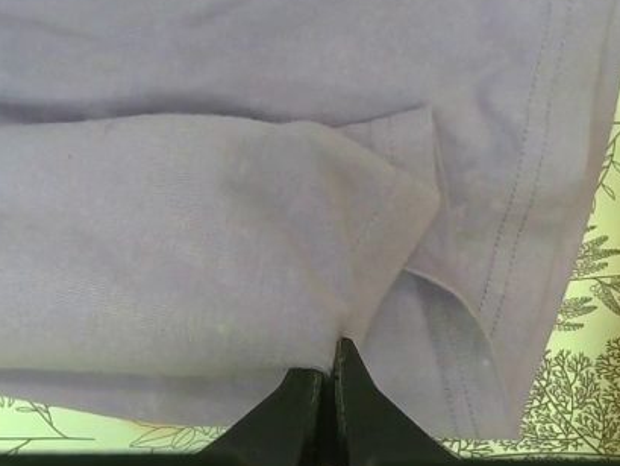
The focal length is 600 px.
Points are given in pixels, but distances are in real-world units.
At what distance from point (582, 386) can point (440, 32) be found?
0.433ft

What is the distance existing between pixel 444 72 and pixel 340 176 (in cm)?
5.0

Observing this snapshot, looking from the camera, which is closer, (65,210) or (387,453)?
(387,453)

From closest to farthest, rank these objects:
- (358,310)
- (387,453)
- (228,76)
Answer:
(387,453) < (358,310) < (228,76)

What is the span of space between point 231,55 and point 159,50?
0.076 feet

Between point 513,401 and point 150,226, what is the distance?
0.13m

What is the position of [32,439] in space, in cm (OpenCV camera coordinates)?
(-10.3, 7.7, 22.0)

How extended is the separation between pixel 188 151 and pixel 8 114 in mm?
71

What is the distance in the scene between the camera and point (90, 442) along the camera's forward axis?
0.717ft

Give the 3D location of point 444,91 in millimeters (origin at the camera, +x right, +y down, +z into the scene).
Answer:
(44, -45, 194)

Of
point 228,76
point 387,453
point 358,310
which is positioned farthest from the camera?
point 228,76

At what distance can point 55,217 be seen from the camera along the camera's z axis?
18.5cm

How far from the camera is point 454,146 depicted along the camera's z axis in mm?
194

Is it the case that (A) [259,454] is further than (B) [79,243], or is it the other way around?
(B) [79,243]

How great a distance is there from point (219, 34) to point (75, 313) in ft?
0.33

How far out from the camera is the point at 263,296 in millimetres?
166

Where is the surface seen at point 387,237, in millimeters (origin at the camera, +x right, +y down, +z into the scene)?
(24, 2, 184)

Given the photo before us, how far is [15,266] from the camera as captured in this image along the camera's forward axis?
0.19 metres

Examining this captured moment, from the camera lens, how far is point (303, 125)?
18.6 centimetres

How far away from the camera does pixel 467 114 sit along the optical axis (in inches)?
7.61

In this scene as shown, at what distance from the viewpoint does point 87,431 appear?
219mm

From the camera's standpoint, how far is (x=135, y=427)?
21.8cm
